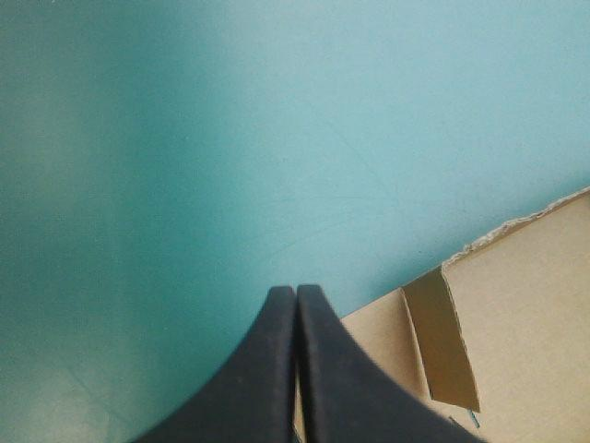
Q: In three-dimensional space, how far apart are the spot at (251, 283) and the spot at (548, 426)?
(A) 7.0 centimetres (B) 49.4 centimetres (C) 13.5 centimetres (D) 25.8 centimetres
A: D
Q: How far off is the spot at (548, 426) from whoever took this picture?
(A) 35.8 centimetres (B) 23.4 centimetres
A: A
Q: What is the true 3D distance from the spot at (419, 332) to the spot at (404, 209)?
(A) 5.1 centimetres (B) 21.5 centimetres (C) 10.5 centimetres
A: C
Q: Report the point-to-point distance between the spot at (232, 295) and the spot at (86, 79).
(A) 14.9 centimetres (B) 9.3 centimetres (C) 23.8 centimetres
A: C
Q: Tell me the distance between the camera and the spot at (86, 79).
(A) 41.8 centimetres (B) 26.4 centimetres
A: A
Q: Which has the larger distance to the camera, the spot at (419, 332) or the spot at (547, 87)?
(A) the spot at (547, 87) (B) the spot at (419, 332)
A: A
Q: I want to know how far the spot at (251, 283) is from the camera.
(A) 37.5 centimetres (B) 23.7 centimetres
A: A
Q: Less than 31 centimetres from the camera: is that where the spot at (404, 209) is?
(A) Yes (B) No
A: B
